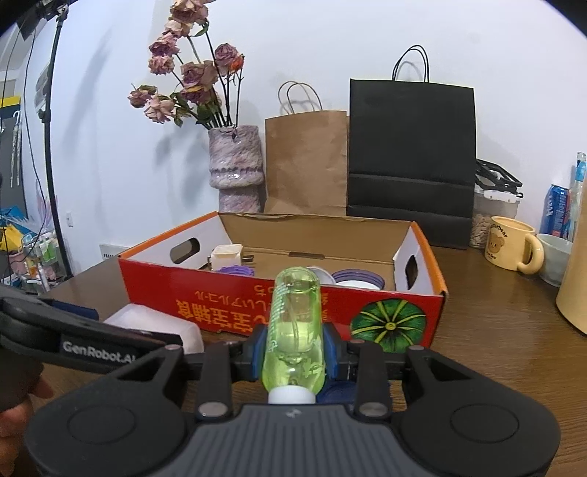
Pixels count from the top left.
* **farther from camera (the spot at 493,368 vs the spot at 276,150):** the spot at 276,150
* **closer one (the spot at 374,256, the spot at 277,68):** the spot at 374,256
* **camera range to the spot at 413,75:** 46.9 centimetres
* **the spot at 195,232 camera distance:** 40.0 centimetres
* **depth reading for the spot at 388,233:** 39.1 centimetres
* **range the spot at 413,75 to the spot at 277,68:** 33.9 centimetres
